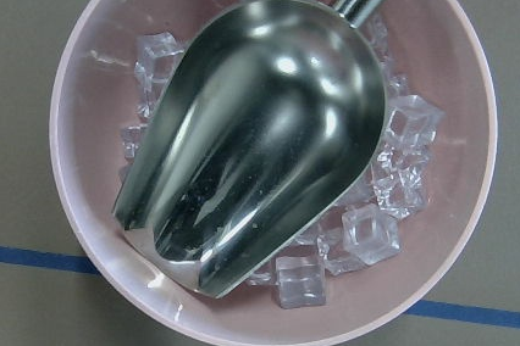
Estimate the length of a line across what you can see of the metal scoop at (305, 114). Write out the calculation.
Physical size ~ 9.8 cm
Edges: (184, 54), (375, 149)
Size in pixels = sqrt((375 - 184)**2 + (149 - 54)**2) = 213 px
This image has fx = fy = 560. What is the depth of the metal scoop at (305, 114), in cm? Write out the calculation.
Depth = focal length * physical size / size in pixels = 560 * 9.8 / 213 = 25.8 cm
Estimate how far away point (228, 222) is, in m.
0.280
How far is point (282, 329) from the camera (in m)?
0.276
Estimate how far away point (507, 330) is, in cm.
34.9
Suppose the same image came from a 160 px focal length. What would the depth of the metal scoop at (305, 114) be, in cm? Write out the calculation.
Depth = focal length * physical size / size in pixels = 160 * 9.8 / 213 = 7.4 cm
